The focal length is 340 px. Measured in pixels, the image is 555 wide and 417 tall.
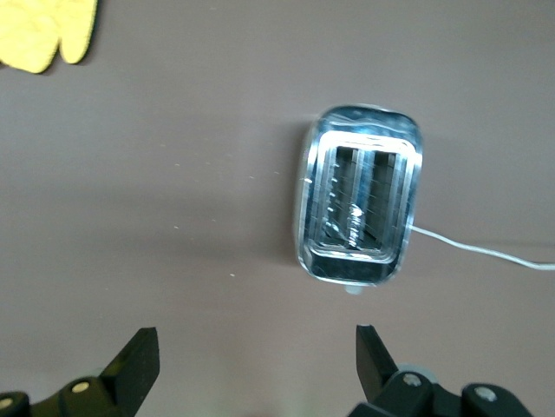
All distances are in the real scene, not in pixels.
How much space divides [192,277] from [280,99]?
1.243ft

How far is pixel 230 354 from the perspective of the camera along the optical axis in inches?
26.90

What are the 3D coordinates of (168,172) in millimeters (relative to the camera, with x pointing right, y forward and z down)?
(-209, 631, -70)

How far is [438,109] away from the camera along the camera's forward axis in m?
0.611

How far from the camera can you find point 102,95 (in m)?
0.613

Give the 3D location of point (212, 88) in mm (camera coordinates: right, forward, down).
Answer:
(-123, 609, -221)

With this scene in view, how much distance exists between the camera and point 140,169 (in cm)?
63.1

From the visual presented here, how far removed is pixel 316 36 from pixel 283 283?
0.462 meters

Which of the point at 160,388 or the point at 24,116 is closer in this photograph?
the point at 24,116

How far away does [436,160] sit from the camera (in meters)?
0.625

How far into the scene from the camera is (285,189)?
0.634 m

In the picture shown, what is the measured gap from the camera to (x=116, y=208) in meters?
0.641

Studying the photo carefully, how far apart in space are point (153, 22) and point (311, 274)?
20.45 inches

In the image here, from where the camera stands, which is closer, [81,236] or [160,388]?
[81,236]

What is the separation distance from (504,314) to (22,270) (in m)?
0.965

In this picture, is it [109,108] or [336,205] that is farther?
[109,108]

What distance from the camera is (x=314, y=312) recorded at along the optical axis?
669 millimetres

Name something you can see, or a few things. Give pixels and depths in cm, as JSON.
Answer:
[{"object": "toaster", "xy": [360, 195], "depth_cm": 45.9}]
